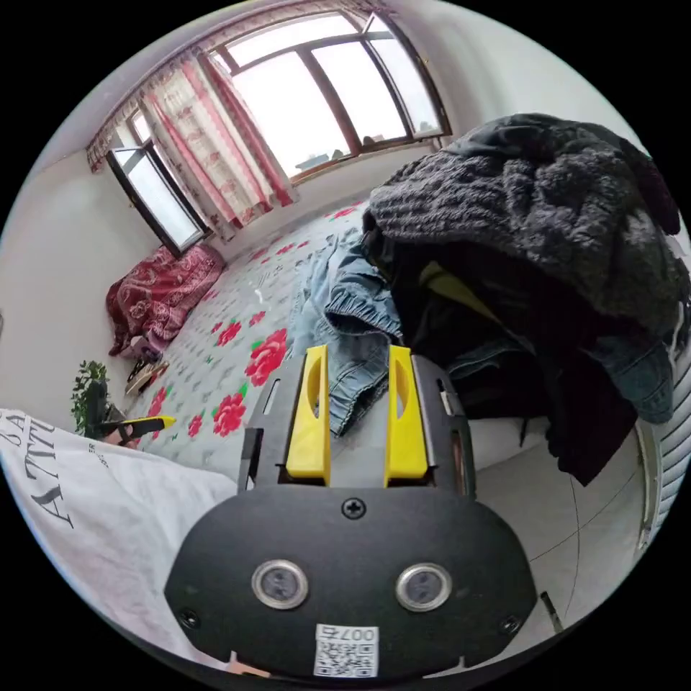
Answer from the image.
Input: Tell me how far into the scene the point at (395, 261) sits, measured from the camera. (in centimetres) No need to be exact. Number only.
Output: 41
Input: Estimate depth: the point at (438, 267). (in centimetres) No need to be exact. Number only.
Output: 31
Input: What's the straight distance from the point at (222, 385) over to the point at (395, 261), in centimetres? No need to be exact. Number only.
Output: 58
